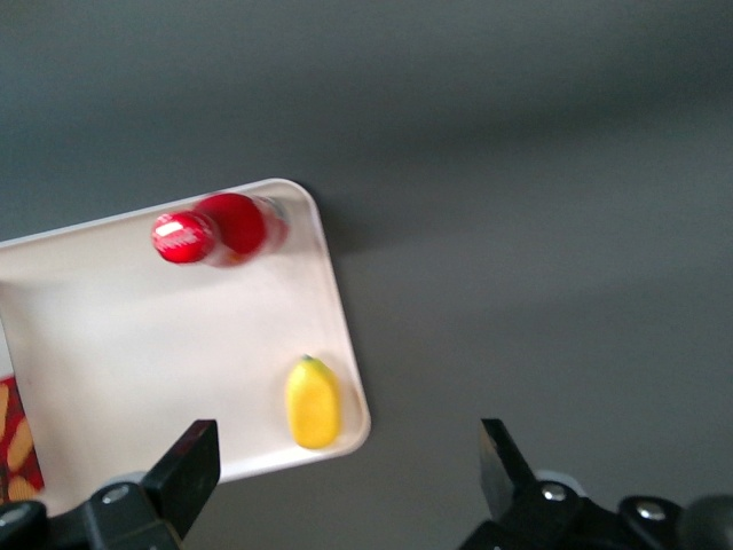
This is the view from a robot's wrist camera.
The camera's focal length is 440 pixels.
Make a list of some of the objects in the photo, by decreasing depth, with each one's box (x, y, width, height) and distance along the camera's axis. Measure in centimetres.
white tray: [0, 179, 370, 334], 40.9 cm
yellow mango: [285, 355, 56, 94], 38.6 cm
red bottle: [151, 192, 138, 75], 27.2 cm

